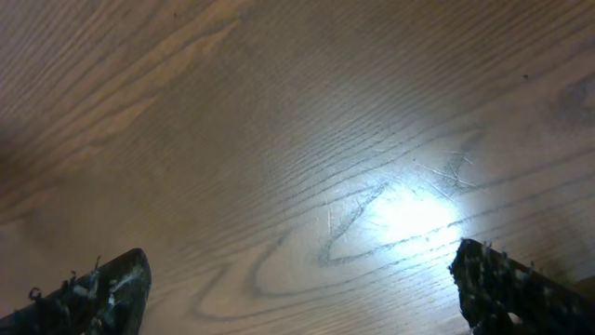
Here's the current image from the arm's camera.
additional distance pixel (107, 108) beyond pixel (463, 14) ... 3.4 inches.
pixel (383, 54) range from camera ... 9.1 inches.
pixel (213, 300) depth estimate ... 14.2 inches.
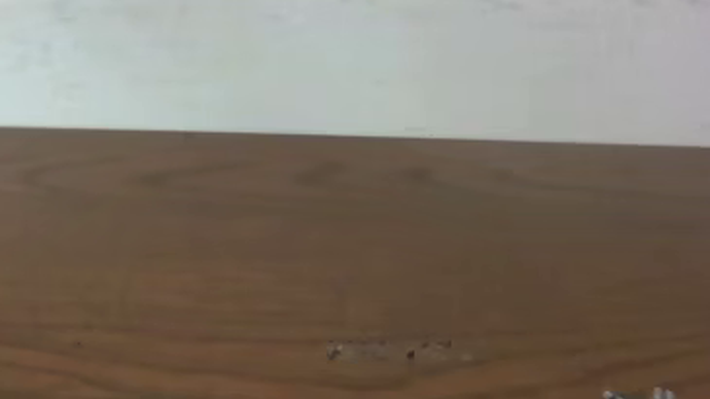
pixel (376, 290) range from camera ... 15.9 inches.
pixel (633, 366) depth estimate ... 14.3 inches.
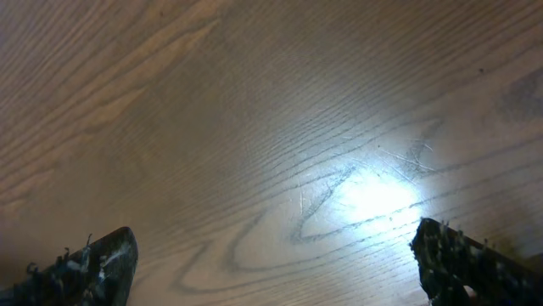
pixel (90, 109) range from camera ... 12.0 inches.
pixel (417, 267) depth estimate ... 11.4 inches.
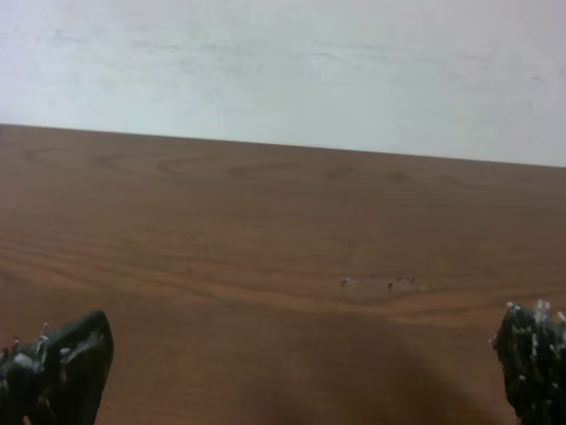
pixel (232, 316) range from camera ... 12.4 inches.
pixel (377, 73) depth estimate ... 21.4 inches.
